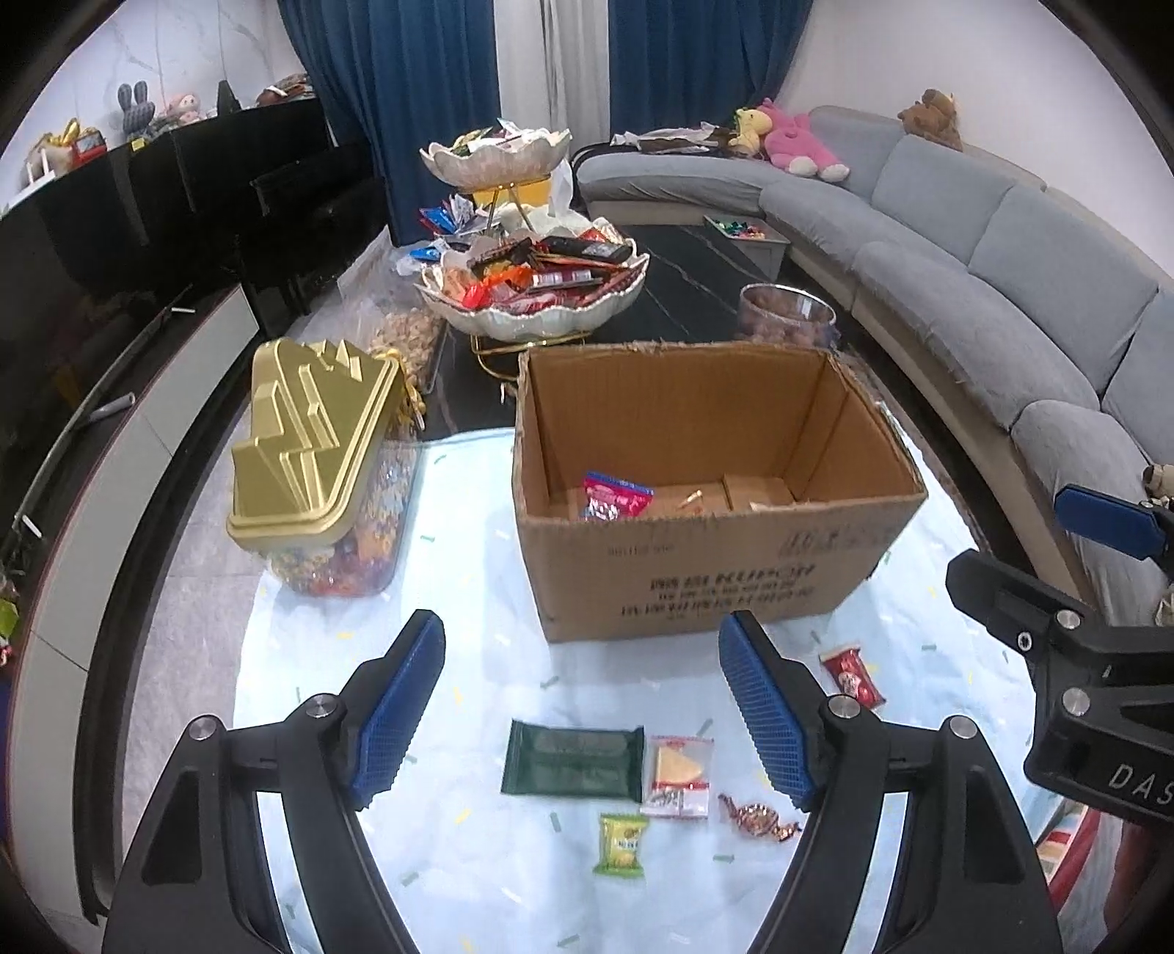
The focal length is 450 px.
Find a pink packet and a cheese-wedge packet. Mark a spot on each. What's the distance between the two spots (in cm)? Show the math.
Pink packet: at (613, 496), depth ≈ 34.7 cm
Cheese-wedge packet: at (679, 775), depth ≈ 24.8 cm
Offset across the image ≈ 18.5 cm
Depth offset = 34.7 − 24.8 = 9.9 cm
Straight-line distance = √(offset across the image² + depth offset²) = √(18.5² + 9.9²) = 21.0 cm
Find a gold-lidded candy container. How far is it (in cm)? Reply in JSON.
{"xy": [312, 434], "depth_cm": 29.1}
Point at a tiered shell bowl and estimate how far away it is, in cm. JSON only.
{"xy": [536, 294], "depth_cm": 45.8}
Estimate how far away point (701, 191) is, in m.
1.48
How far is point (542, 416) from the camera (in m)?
0.33
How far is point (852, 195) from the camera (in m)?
1.42
